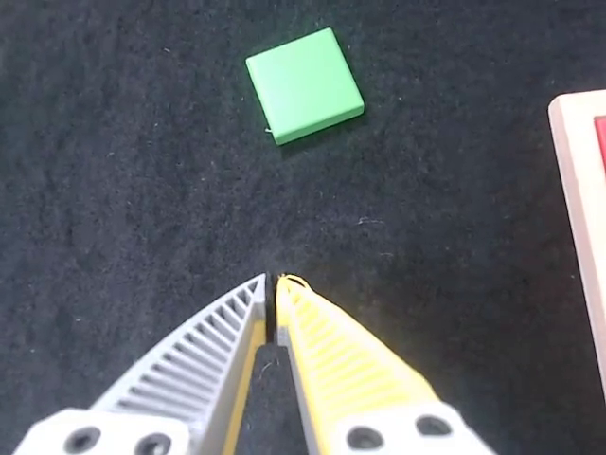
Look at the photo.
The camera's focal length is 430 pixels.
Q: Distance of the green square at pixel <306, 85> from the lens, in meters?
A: about 0.158 m
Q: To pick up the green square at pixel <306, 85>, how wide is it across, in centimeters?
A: about 3.5 cm
